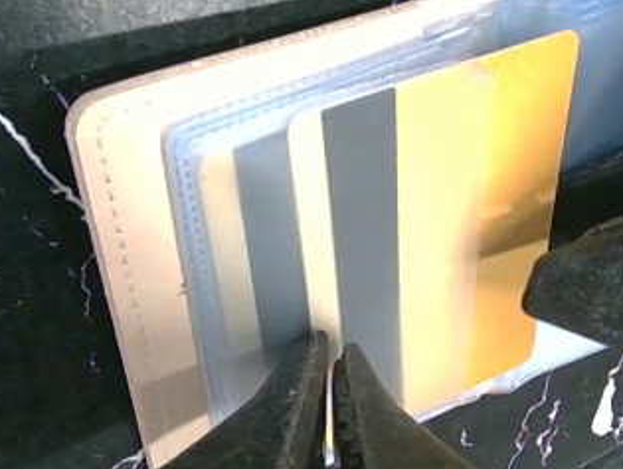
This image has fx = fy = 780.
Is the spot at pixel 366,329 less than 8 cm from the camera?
no
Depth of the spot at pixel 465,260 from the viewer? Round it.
roughly 15 cm
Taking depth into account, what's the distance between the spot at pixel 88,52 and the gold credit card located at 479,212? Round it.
roughly 8 cm
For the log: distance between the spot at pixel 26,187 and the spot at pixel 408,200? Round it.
roughly 6 cm
